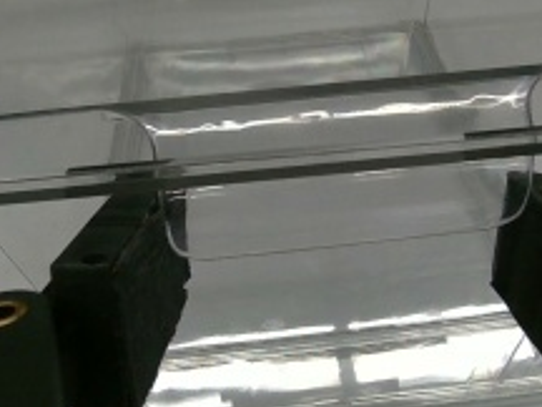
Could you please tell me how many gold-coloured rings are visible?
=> There is one gold-coloured ring visible.
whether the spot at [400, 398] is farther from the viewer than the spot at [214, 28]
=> no
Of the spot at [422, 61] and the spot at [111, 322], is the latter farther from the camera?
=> no
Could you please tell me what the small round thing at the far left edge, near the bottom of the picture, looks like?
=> A gold-coloured ring
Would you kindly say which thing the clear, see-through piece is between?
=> The clear piece is between the two black gripper jaws.
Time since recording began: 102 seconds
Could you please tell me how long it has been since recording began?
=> 102 seconds
